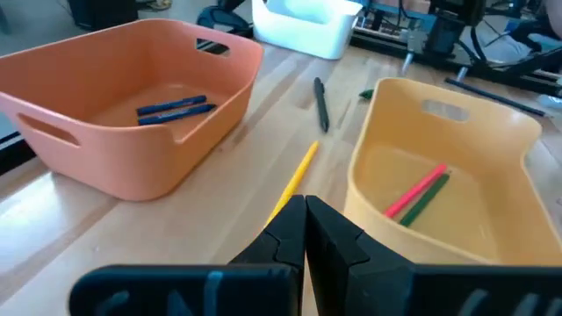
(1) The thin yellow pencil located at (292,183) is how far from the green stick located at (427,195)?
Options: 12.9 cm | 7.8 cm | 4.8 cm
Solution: 12.9 cm
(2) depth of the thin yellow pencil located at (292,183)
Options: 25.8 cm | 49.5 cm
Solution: 25.8 cm
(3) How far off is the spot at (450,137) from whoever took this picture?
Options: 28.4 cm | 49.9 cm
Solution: 28.4 cm
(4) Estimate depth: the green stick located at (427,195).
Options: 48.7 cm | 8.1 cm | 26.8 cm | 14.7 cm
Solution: 26.8 cm
